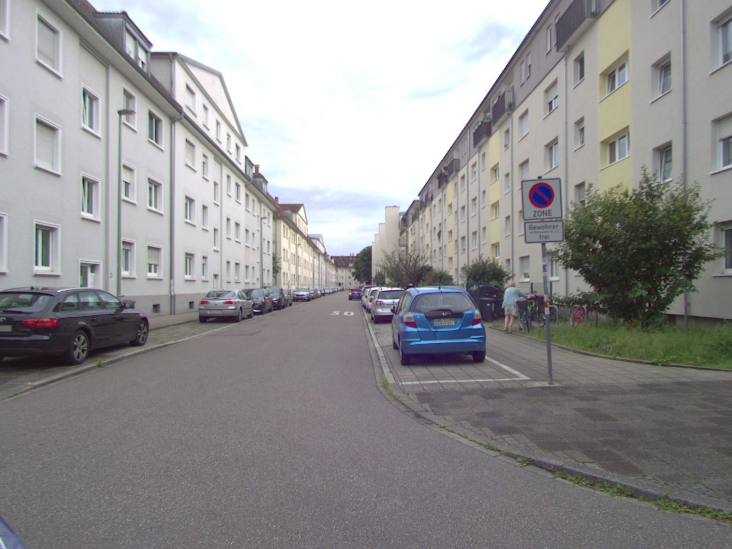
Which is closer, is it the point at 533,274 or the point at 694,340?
the point at 694,340

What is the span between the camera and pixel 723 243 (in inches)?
515

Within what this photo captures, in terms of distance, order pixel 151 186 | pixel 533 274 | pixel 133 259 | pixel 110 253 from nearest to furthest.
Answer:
pixel 110 253 → pixel 133 259 → pixel 151 186 → pixel 533 274

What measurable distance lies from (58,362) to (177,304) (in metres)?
15.6

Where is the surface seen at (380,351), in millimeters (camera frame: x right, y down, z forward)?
(353, 1871, 12034)

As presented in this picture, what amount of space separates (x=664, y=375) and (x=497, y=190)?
87.8 ft

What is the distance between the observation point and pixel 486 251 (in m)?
36.1

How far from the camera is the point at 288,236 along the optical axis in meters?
68.2

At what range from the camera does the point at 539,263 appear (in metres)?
25.9

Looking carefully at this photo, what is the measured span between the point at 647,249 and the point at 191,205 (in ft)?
78.1

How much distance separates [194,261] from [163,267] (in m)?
4.20

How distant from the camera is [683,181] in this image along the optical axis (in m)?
14.5

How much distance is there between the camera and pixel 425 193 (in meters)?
69.8

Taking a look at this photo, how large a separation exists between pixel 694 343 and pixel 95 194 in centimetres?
1914

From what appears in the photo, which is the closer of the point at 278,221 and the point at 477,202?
the point at 477,202

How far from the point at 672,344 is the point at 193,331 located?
14.7m

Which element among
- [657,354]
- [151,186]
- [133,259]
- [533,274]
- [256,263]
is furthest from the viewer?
[256,263]

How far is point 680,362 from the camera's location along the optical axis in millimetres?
8624

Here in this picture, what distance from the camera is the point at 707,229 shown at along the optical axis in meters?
10.9

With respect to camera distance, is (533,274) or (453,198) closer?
(533,274)

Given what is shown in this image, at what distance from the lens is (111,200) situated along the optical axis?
61.2 feet

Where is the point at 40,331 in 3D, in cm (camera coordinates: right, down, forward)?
(-560, 95, 832)

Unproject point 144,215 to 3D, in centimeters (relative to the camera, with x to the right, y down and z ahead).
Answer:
(-992, -258, 2169)
